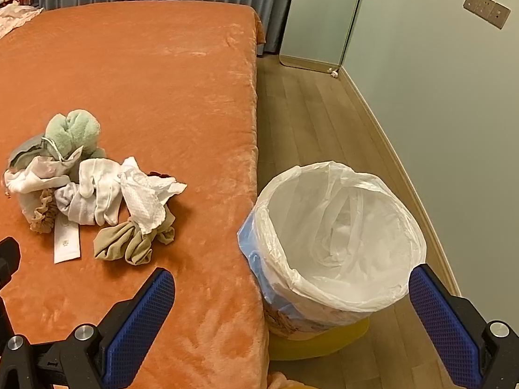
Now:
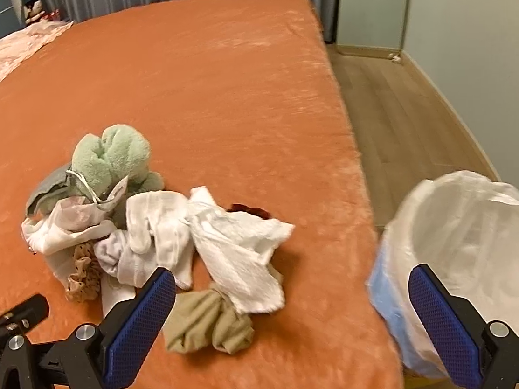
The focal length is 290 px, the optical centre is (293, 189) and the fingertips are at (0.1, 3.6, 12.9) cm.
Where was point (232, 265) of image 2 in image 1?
[141, 200]
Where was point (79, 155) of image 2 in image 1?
[52, 128]
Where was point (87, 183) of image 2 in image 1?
[56, 146]
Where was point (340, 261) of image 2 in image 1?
[220, 217]
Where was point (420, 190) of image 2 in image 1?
[288, 173]
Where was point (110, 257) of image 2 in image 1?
[65, 199]
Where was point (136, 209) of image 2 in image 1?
[85, 169]
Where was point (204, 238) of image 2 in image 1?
[127, 184]
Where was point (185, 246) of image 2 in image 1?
[115, 196]
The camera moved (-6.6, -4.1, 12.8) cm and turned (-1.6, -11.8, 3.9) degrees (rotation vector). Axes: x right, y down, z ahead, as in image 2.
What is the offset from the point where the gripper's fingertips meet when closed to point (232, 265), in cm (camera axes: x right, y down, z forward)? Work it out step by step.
In image 1: (141, 200)
Lens distortion: noticeable, but triangulation still works here
Corrected for the turn = (141, 200) rotated by (1.6, 11.8, -3.9) degrees = (211, 199)
Shift in y = 199 - 265 = -66 px
Pixels from centre = 199 - 189 = 10 px
Depth = (focal length * move down - pixels from centre * move ahead) / shift = (290 * (-4.1) - 10 * 12.8) / (-66) = (-1189 - 128) / (-66) = -1317 / (-66) = 20.0 cm
Right of the camera: about -4.4 cm
Down from the camera: about 5.4 cm
From the fingertips = (right, down, depth) - fingertips = (-4.4, 5.4, 20.0) - (0.1, 3.6, 12.9) = (-4.5, 1.8, 7.1) cm
Between the fingers? no
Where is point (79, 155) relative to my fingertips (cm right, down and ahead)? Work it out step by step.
In image 1: (52, 128)
Lens distortion: too large to triangulate
Estimated depth: about 23.6 cm
Right of the camera: about -21.9 cm
Down from the camera: about -3.5 cm
From the fingertips = (right, down, depth) - fingertips = (-21.9, -3.5, 23.6) - (0.1, 3.6, 12.9) = (-22.0, -7.1, 10.7) cm
Between the fingers? no
